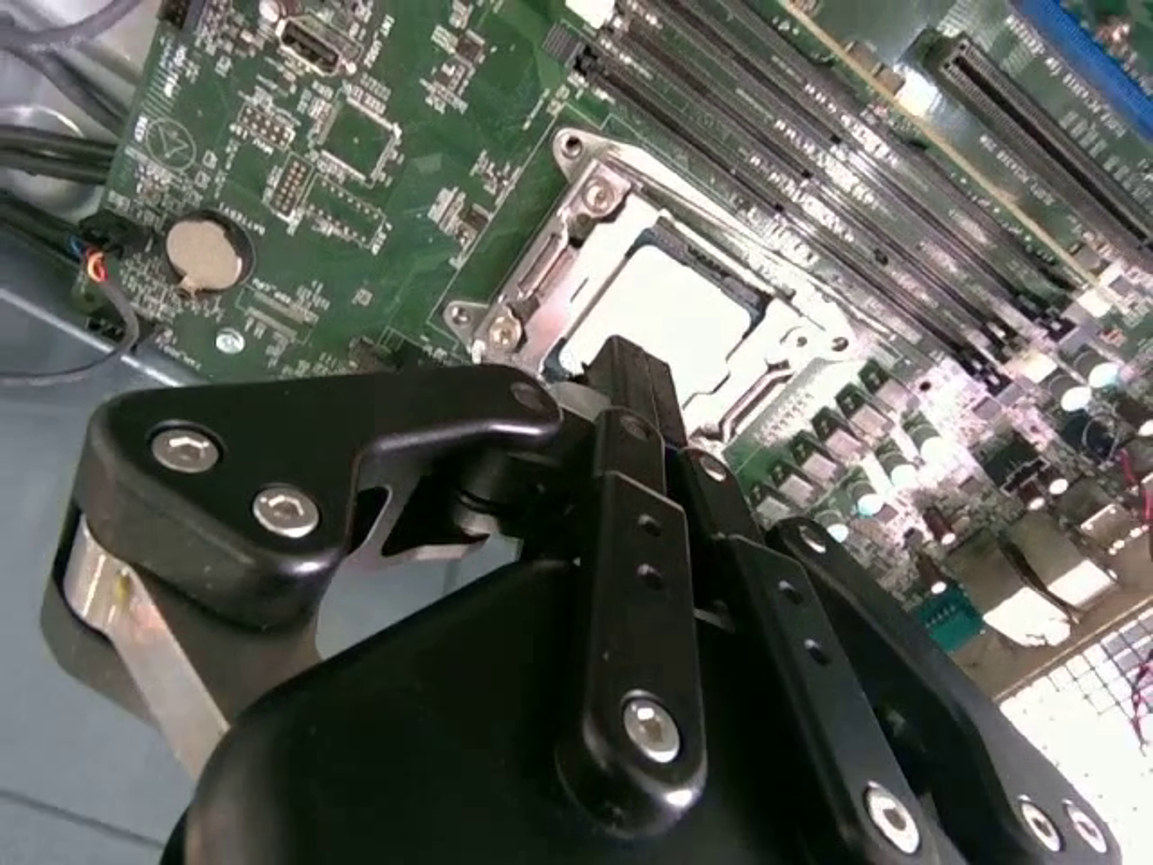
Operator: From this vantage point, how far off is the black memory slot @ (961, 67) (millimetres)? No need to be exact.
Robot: Looks like 162 mm.
